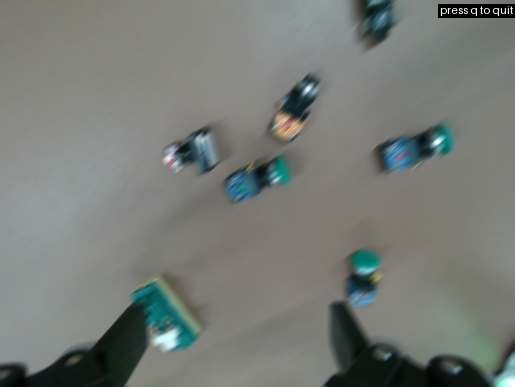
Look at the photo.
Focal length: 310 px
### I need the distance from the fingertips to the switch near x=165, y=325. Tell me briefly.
About 35.8 cm.

